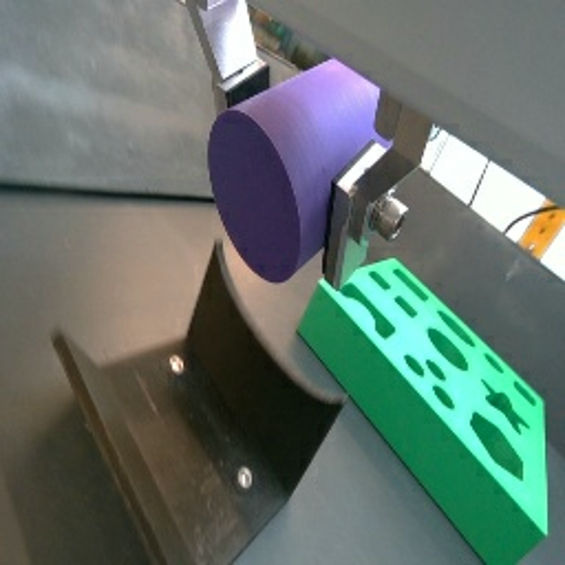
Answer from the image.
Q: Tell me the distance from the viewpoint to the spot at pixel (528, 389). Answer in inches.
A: Roughly 16.7 in from the viewpoint.
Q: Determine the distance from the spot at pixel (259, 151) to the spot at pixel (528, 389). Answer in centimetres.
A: 46.6 cm or so.
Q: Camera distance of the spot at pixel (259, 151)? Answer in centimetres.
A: Roughly 11.3 cm.
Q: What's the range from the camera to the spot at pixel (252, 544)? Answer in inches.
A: Roughly 7.8 in from the viewpoint.
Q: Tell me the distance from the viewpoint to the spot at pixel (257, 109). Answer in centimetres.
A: The spot at pixel (257, 109) sits about 11.3 cm away.
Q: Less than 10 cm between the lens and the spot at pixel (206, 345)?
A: nope
